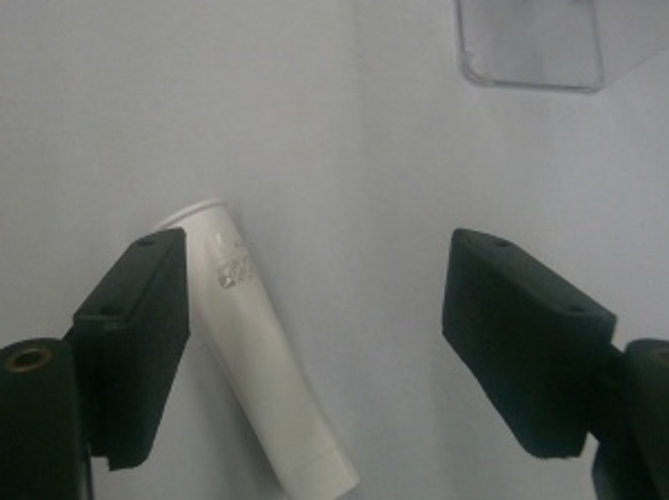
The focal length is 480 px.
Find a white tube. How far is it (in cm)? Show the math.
Location: (236, 323)
Endpoints: (226, 370), (286, 341)
Size in the image = √((286 − 226)² + (370 − 341)²) = 67 px
Physical size ≈ 1.8 cm
Distance from the camera = focal length × physical size ÷ size in the image = 480 × 1.8 ÷ 67 = 12.9 cm
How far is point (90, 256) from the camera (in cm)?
15.3
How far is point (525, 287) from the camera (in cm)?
7.3
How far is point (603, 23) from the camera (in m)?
0.192
